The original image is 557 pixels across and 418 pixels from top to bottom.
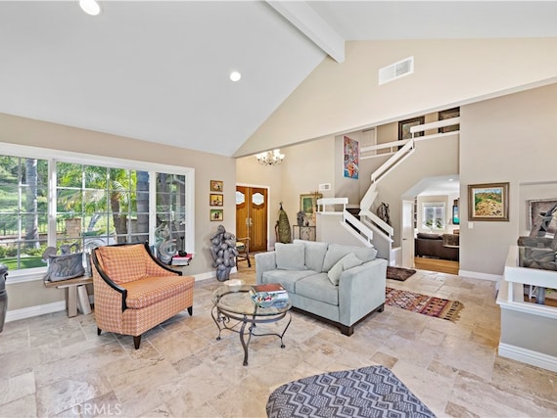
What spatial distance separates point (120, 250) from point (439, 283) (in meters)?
5.25

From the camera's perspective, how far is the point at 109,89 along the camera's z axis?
326 cm

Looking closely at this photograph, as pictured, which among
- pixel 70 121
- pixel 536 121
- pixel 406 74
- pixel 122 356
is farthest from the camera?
pixel 536 121

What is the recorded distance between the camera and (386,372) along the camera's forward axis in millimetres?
1440

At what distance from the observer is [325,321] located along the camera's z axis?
2.99 meters

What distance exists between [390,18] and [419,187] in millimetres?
4897

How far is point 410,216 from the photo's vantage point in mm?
7018

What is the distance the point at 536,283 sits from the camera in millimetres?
2172

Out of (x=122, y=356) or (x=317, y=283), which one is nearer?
(x=122, y=356)

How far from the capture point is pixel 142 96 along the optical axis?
3495 mm

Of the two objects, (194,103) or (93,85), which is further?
(194,103)

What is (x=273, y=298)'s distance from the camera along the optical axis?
8.37ft

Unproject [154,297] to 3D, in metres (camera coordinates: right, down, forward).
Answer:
(-1.33, 0.95, 2.77)

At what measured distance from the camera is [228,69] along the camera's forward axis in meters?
3.52

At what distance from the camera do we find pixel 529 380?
1948mm

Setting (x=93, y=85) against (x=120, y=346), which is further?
(x=93, y=85)

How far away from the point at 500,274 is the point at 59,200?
24.8 ft

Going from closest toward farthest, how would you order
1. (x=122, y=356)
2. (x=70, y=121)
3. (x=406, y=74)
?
(x=122, y=356) < (x=406, y=74) < (x=70, y=121)

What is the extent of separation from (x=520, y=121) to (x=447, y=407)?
5312 millimetres

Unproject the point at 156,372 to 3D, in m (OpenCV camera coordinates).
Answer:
(-1.04, 1.40, 2.20)

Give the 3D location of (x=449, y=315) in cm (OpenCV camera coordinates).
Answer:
(225, 140, 320)

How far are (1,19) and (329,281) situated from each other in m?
4.15

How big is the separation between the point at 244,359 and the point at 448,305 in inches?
119
